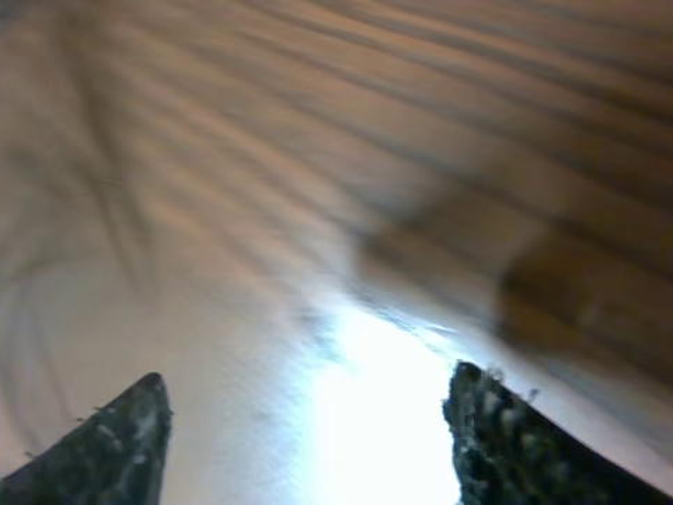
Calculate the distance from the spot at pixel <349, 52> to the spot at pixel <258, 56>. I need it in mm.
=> About 29mm
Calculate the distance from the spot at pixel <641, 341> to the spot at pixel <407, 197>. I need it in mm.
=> About 57mm
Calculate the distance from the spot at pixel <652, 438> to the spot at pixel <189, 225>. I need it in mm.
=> About 136mm
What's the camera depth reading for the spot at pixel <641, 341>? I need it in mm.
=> About 97mm
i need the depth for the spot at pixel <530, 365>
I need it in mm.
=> About 108mm
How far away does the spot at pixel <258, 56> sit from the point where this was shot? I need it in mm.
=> About 129mm
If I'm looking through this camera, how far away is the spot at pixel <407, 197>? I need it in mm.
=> About 115mm
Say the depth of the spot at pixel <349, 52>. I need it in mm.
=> About 116mm
